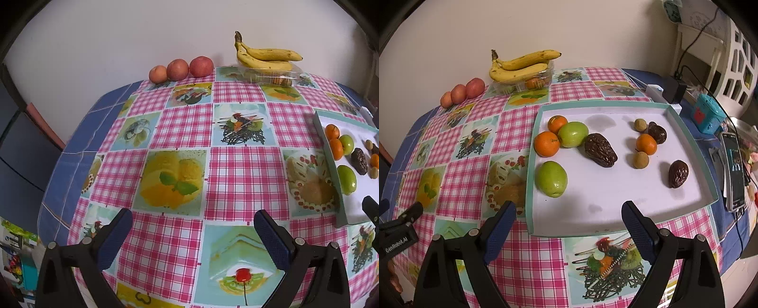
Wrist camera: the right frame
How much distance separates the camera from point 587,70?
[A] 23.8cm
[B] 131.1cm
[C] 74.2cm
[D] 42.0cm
[D] 42.0cm

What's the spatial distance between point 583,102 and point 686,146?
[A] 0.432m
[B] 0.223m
[B] 0.223m

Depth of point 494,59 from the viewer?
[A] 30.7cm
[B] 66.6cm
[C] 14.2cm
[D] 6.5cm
[A] 30.7cm

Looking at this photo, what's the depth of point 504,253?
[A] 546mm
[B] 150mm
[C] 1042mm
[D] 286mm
[B] 150mm

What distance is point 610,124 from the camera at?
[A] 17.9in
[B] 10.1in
[B] 10.1in

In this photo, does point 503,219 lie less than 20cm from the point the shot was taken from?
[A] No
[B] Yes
[B] Yes

